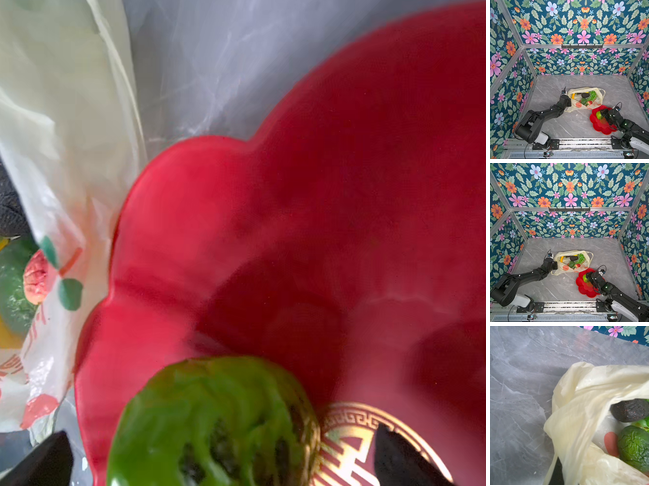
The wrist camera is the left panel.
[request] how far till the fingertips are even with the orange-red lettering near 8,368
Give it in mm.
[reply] Approx. 111 millimeters.
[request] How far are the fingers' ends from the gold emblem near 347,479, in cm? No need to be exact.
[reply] approx 7 centimeters
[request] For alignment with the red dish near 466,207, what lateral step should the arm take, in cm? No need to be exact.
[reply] 6 centimeters right, more or less.
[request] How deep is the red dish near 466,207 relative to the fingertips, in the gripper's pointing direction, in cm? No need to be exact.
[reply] That'd be 2 centimeters.
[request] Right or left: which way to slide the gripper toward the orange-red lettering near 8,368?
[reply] It's left for the orange-red lettering near 8,368.
